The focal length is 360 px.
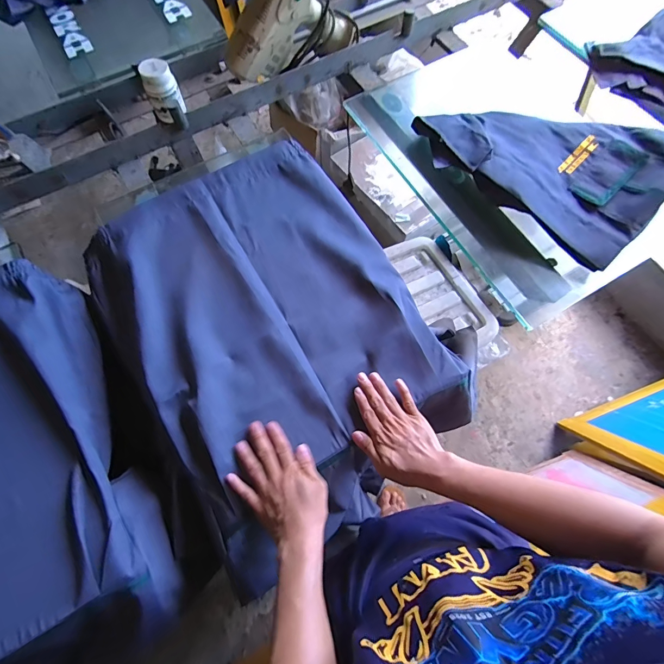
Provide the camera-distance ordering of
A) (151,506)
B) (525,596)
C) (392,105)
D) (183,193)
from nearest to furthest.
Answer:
(525,596), (151,506), (183,193), (392,105)

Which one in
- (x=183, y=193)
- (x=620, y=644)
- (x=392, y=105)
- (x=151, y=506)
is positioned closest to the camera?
(x=620, y=644)

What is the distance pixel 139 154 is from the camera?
75.4cm

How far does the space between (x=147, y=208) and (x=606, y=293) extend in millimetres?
1773

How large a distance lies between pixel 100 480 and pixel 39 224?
6.295 ft

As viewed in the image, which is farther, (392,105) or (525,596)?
(392,105)

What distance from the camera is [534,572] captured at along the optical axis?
1.120 ft

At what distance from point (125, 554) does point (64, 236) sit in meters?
2.010

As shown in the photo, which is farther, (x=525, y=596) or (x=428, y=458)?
(x=428, y=458)

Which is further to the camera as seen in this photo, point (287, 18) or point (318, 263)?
point (287, 18)

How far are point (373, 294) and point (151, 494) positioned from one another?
0.477m

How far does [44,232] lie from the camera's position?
186.9 cm

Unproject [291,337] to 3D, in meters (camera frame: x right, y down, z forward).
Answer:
(-0.066, 0.009, 0.594)

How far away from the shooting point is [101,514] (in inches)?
20.06

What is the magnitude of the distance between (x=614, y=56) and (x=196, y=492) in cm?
119.4

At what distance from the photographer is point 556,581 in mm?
312

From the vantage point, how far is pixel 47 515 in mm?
537

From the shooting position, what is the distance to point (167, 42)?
0.879m

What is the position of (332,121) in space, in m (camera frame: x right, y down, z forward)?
(0.004, -0.927, 1.601)

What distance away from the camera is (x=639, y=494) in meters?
0.943

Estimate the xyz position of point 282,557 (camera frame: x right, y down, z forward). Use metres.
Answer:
(-0.060, 0.275, 0.444)

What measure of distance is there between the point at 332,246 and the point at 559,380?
133.4 cm

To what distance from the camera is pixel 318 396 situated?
0.557 m
